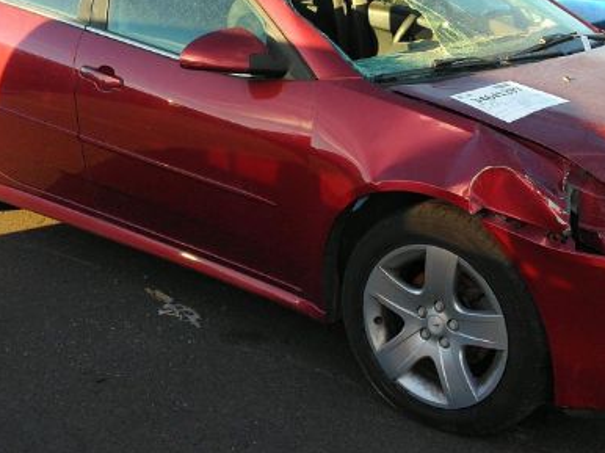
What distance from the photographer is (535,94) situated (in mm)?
3266

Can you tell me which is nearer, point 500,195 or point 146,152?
point 500,195

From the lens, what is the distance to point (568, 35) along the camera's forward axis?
4.09 meters

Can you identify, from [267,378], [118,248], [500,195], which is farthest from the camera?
[118,248]

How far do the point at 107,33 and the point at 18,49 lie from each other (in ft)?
1.70

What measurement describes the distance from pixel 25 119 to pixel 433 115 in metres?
1.97

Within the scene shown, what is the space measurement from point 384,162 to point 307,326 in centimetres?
103

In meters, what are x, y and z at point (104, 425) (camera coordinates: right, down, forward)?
(-0.63, 0.64, 3.24)

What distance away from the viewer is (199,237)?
3.76 m

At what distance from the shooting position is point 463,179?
9.58 ft

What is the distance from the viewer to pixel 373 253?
318 cm

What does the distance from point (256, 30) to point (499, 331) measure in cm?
138

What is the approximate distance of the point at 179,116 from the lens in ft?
11.9

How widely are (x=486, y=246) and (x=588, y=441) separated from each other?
29.9 inches

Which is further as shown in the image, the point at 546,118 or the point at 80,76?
the point at 80,76

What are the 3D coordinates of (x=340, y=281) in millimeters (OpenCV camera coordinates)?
(133, 187, 3398)

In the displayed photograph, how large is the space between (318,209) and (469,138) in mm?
595

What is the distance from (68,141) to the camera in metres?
4.10

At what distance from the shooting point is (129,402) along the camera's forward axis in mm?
3376

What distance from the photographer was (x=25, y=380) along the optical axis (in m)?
3.52

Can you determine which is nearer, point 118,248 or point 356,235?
point 356,235

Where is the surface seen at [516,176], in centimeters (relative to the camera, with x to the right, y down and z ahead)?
(62, -15, 284)

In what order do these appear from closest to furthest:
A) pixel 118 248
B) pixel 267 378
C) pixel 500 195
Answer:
pixel 500 195, pixel 267 378, pixel 118 248
